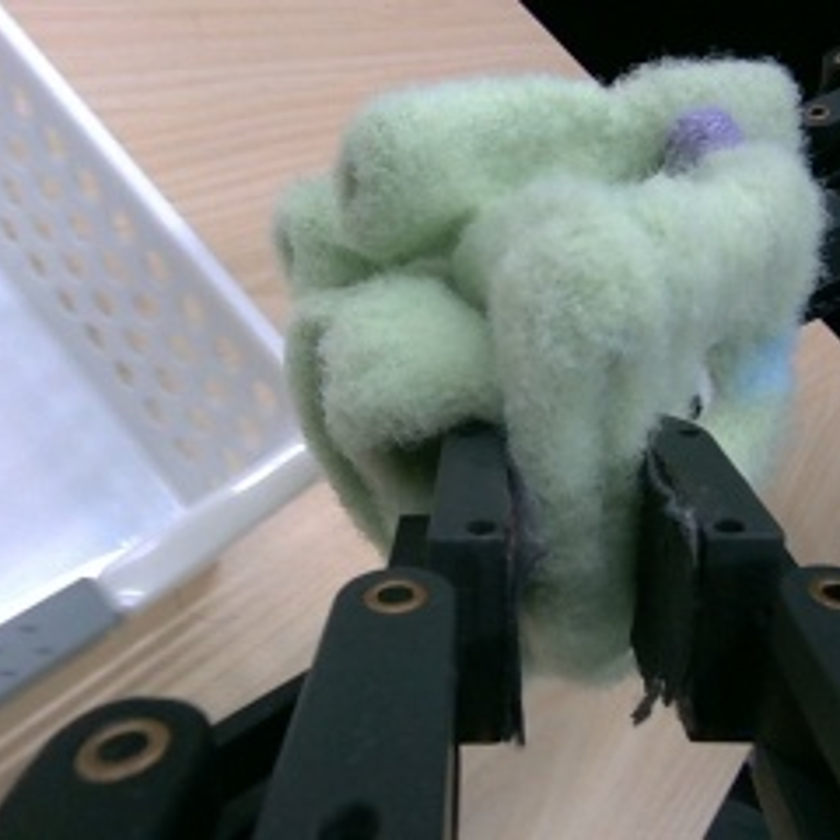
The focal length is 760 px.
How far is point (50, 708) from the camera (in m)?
0.19
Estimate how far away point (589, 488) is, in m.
0.09
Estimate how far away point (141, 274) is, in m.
0.20
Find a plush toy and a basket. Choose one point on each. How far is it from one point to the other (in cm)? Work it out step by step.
Plush toy: at (558, 351), depth ≈ 8.3 cm
Basket: at (85, 299), depth ≈ 21.9 cm
Offset across the image ≈ 13.1 cm
Depth offset = 21.9 − 8.3 = 13.6 cm
Distance = √(offset across the image² + depth offset²) = √(13.1² + 13.6²) = 18.9 cm
